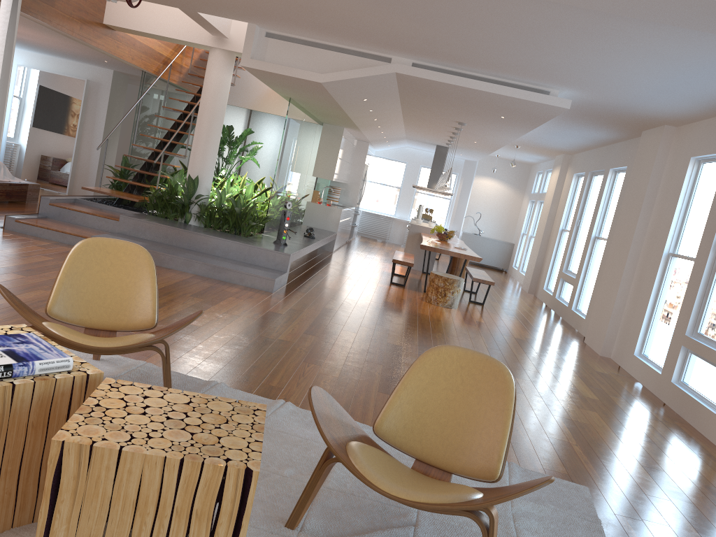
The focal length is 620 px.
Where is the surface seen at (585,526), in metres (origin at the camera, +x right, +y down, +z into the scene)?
(1.07, 1.22, 2.92)

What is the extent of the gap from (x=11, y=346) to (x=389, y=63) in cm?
526

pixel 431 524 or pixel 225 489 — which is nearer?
pixel 225 489

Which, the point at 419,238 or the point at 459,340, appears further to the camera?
the point at 419,238

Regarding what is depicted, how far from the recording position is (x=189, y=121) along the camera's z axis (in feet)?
32.0

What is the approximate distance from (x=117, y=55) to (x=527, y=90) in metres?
5.35

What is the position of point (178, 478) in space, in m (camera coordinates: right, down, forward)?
(-0.49, 0.57, 1.68)

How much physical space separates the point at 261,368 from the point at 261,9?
3.49 m

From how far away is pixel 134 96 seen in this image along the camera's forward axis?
40.5 ft

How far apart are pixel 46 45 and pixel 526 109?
7366 mm

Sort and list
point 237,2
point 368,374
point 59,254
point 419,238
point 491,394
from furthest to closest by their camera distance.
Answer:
point 419,238 > point 59,254 > point 237,2 > point 368,374 > point 491,394

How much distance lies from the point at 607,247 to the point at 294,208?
4956 millimetres

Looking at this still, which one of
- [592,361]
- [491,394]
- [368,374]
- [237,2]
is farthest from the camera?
[592,361]

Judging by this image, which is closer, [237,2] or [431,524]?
[431,524]

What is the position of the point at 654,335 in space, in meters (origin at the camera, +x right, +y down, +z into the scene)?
(3.06, 0.69, 6.39)

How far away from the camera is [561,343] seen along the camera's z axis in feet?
24.5

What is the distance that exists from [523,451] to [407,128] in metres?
8.62

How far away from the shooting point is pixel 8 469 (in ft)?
6.37

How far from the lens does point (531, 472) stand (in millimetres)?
3420

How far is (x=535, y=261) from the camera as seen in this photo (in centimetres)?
1185

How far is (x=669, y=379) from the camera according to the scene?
5.69 metres

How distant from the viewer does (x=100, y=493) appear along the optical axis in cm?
165

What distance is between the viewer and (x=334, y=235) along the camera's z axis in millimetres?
11165
